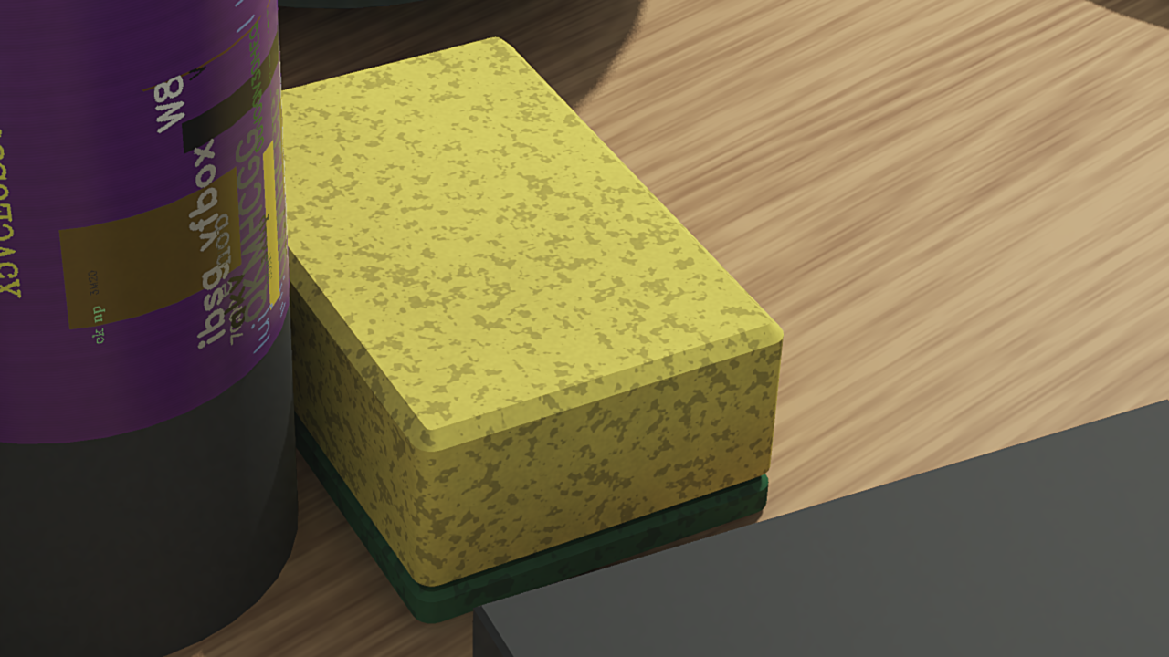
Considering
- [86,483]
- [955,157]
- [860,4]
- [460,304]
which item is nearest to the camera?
[86,483]

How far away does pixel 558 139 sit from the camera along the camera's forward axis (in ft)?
1.31

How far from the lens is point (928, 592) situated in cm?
33.8

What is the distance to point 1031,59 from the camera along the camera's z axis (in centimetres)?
48.7

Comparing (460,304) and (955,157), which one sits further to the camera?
(955,157)

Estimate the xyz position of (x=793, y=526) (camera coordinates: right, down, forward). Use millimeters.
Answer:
(27, 26, 347)

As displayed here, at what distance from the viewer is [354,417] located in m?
0.36

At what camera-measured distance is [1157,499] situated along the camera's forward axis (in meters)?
0.35

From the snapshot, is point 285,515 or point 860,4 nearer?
point 285,515

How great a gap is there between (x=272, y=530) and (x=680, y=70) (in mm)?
149

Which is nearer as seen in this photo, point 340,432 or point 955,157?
point 340,432

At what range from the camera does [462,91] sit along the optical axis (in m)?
0.41

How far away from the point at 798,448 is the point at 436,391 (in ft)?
0.23

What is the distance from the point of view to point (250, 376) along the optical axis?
0.35 m

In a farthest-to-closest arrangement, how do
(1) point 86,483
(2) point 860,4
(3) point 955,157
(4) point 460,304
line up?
(2) point 860,4 → (3) point 955,157 → (4) point 460,304 → (1) point 86,483

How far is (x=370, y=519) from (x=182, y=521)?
1.35 inches

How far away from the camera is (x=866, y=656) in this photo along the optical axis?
328mm

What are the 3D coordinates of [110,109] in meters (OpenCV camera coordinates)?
(-0.054, -0.025, 0.306)

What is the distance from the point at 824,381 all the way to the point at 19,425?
0.13 meters

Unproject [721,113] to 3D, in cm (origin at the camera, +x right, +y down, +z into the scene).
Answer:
(2.4, -3.8, 47.0)

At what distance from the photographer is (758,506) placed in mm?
385

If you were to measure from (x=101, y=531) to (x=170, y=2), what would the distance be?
76 millimetres

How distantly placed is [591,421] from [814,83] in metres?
0.14
